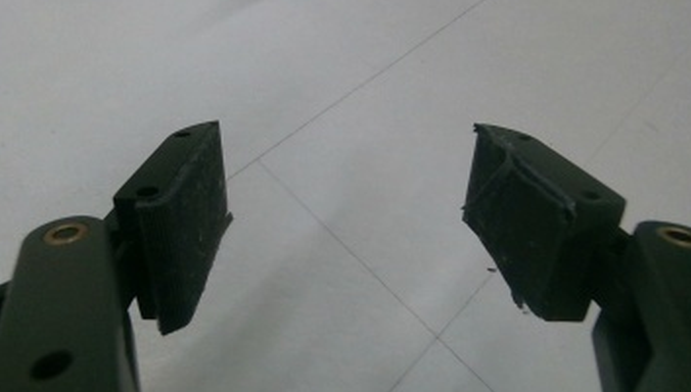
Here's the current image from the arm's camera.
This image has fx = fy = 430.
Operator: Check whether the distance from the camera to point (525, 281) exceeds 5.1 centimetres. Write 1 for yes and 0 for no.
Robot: 1
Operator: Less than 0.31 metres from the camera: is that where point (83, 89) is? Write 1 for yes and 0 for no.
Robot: 1
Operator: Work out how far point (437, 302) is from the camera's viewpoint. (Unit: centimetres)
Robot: 14.7 centimetres
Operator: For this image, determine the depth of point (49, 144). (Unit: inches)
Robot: 6.2 inches
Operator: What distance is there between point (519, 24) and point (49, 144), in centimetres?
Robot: 22.7 centimetres
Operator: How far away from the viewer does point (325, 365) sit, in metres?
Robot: 0.132 metres
